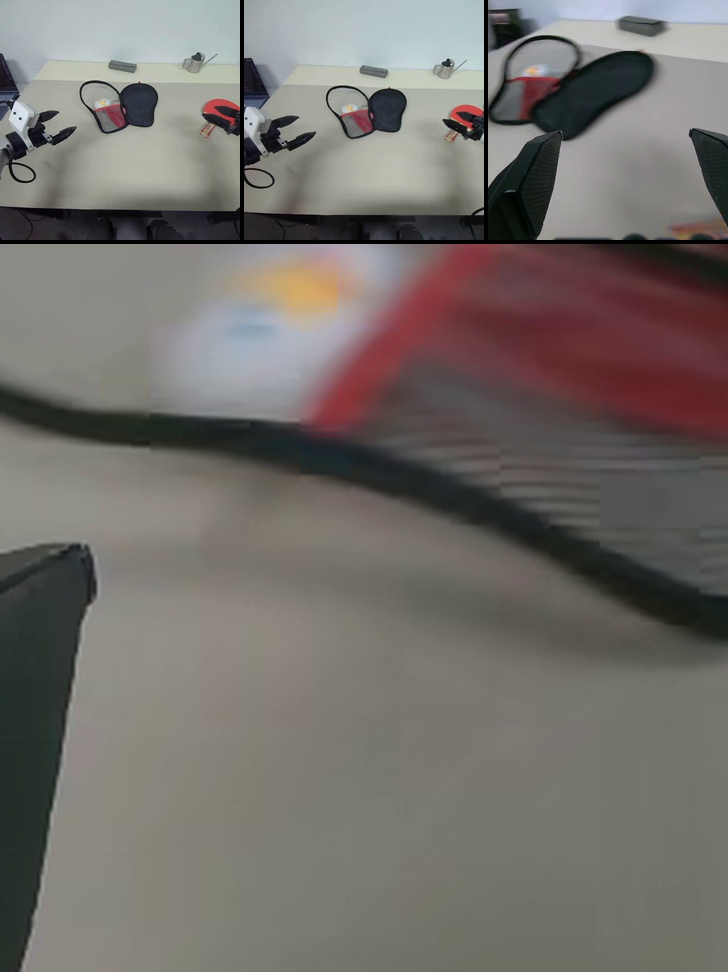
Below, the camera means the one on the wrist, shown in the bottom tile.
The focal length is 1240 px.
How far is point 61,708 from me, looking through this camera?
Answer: The camera depth at point 61,708 is 9.8 cm.
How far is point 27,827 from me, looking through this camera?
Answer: The camera depth at point 27,827 is 8.9 cm.
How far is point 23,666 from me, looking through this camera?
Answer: The camera depth at point 23,666 is 8.7 cm.
